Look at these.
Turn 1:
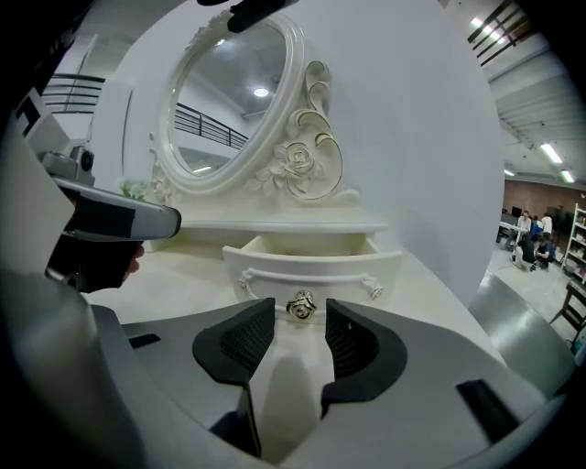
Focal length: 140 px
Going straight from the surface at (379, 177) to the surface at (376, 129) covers 9.5cm.
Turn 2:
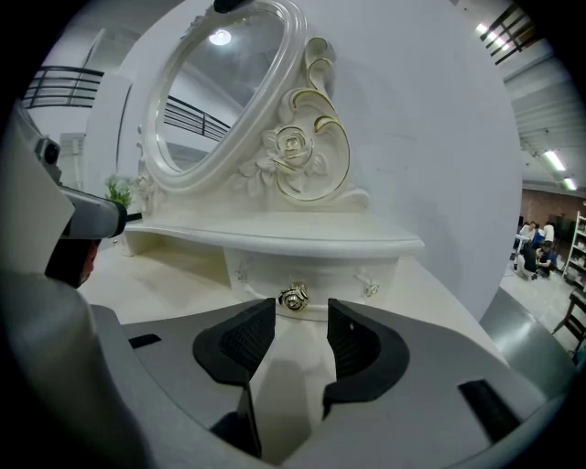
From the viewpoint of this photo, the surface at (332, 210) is 19.3cm away.
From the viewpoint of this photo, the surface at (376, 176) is 18.0cm away.
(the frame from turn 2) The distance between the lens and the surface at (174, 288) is 16.0cm.
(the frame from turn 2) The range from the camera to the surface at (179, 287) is 16.4cm.
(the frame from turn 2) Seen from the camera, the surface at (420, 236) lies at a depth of 18.9cm.
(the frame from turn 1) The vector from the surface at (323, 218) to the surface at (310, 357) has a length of 15.2cm.
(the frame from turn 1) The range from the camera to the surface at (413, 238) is 25.7cm.
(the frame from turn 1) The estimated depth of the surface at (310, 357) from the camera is 9.6cm.
